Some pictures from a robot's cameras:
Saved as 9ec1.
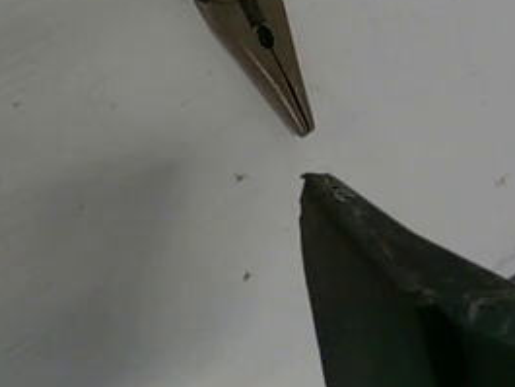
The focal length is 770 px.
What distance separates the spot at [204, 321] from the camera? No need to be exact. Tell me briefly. 0.25 meters or so.
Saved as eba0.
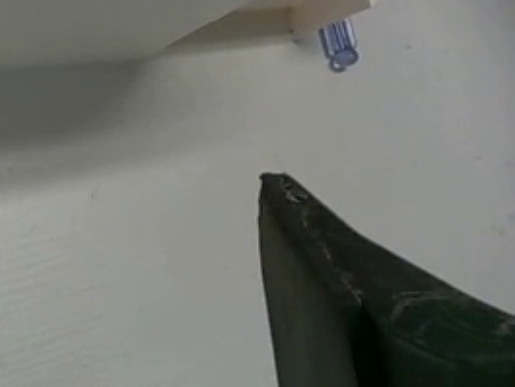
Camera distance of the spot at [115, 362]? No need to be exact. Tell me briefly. Looks like 0.42 meters.
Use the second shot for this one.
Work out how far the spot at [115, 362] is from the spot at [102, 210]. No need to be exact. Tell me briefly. About 0.08 meters apart.
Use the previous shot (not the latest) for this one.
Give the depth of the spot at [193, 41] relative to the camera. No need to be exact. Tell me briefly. 0.22 meters, roughly.
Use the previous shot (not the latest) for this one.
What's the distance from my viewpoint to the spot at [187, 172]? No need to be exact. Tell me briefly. Depth: 0.23 meters.
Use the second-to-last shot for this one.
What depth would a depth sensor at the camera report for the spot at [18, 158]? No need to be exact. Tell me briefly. Looks like 0.20 meters.
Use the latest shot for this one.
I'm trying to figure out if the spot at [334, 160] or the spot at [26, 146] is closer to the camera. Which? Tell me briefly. The nearer one is the spot at [26, 146].
